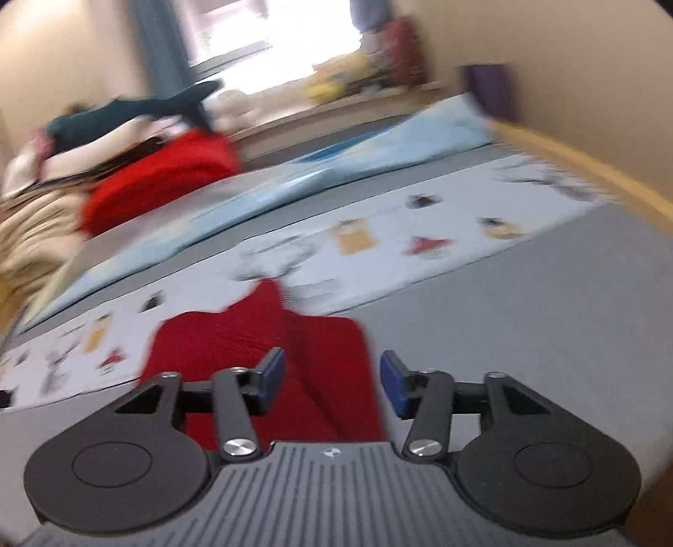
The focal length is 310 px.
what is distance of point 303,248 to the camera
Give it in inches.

24.1

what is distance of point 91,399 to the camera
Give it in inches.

16.9

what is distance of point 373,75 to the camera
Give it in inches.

53.0

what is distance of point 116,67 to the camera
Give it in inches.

42.5

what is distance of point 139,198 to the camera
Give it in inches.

33.4

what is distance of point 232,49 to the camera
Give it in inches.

69.3

